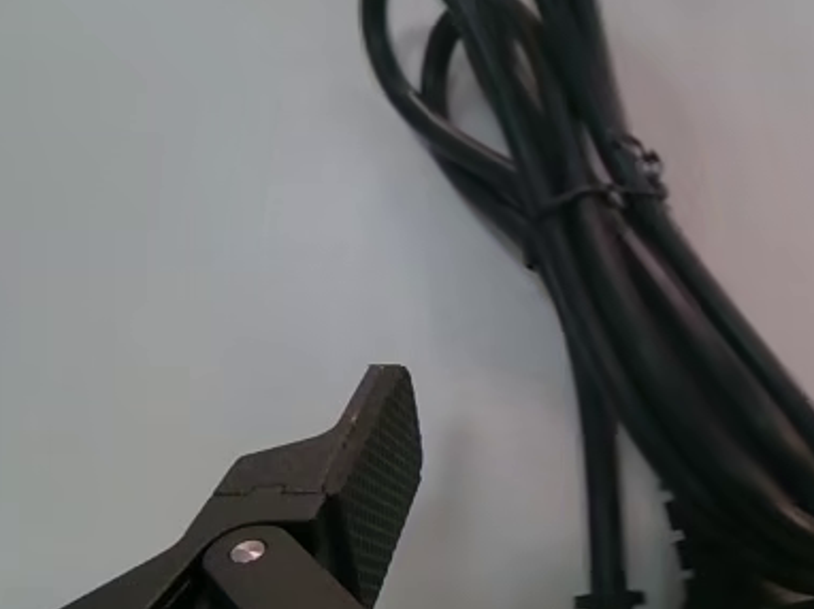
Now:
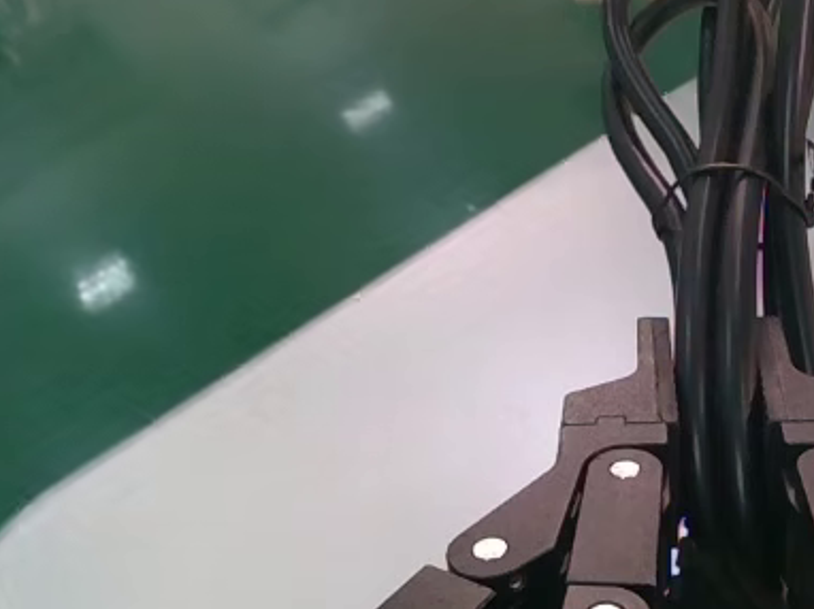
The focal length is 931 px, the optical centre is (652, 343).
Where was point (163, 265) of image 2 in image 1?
out of view
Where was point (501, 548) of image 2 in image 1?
on the gripper
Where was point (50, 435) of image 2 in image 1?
out of view
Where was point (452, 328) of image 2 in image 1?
out of view
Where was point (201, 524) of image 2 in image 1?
out of view
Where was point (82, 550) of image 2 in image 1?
out of view
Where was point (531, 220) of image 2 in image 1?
out of view
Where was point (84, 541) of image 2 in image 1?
out of view
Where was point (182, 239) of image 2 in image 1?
out of view
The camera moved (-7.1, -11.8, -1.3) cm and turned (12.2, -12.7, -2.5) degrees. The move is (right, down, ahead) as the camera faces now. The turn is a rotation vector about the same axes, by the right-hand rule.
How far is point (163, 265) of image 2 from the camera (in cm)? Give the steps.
Same point in image 1: out of view, so can't triangulate
Depth ≈ 51.7 cm
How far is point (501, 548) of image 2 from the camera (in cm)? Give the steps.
Same point in image 1: it moves with the camera, so can't triangulate
Depth ≈ 10.9 cm
